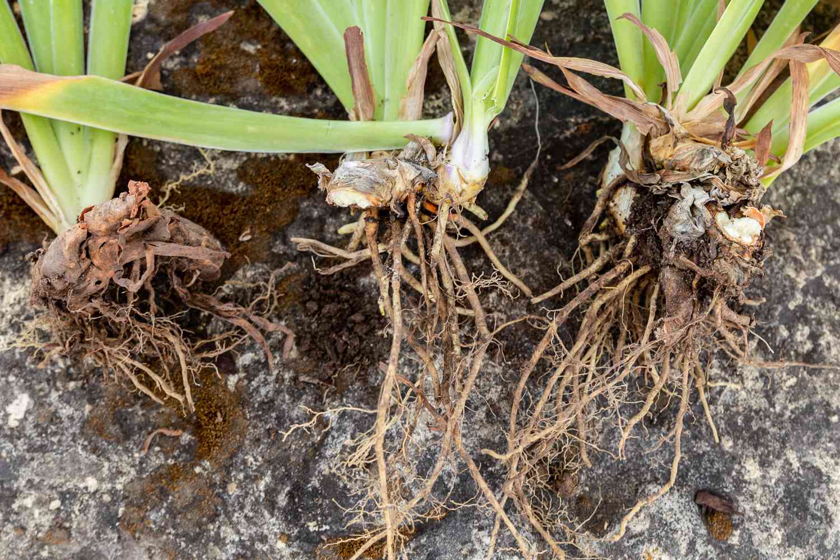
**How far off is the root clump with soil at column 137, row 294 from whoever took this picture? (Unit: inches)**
13.0 in

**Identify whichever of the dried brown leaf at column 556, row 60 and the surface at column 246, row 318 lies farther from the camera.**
The surface at column 246, row 318

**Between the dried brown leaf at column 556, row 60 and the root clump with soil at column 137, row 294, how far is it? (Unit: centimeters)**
19.3 cm

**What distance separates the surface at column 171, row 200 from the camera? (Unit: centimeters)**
35.1 cm

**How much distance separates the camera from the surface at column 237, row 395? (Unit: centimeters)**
34.6 cm

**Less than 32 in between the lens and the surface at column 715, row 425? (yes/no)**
Yes

